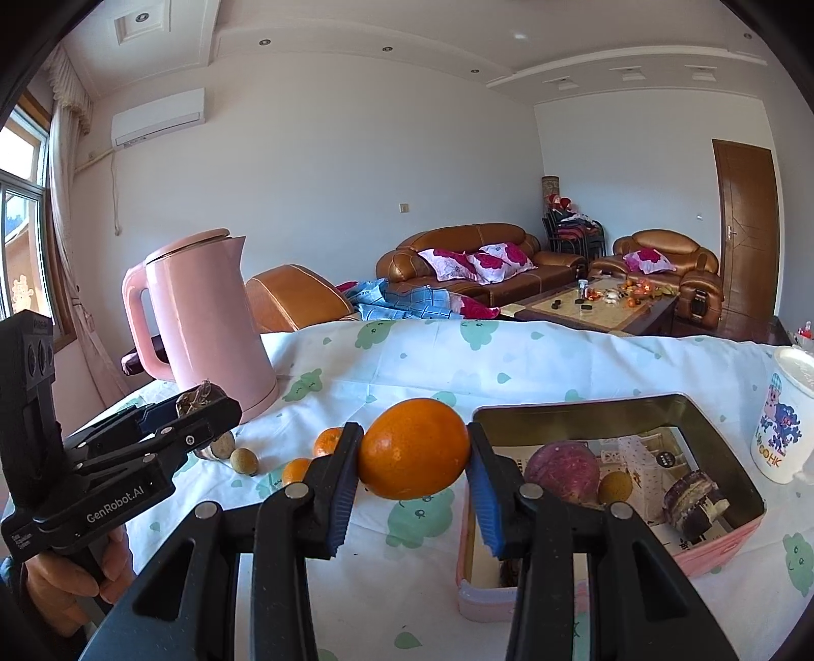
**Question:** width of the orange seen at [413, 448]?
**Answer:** Probably around 1.5 inches.

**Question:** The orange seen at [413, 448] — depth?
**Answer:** It's 3.7 inches away.

